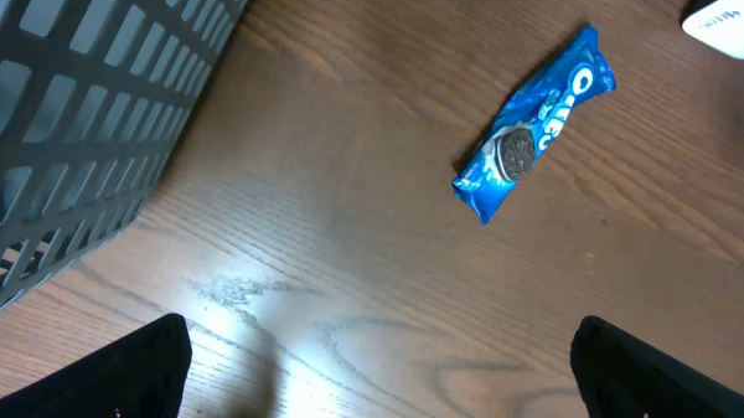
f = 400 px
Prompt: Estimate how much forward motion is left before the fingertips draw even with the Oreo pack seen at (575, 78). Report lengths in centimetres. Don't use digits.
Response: Twenty-eight centimetres.

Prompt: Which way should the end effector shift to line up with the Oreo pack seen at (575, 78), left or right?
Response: Right.

